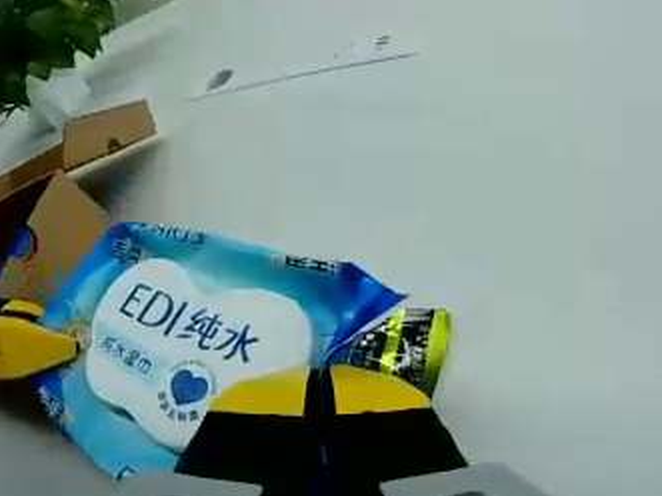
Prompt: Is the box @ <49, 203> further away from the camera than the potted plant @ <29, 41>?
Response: no

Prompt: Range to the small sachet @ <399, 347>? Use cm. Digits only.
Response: 20.3

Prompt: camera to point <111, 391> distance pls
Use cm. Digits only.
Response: 15.1

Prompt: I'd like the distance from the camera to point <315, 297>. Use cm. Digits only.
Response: 15.3

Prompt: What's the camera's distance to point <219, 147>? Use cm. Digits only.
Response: 38.3

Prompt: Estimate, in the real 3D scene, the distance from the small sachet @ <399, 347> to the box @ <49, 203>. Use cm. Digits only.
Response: 27.1

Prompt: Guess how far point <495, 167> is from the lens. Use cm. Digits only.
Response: 24.6

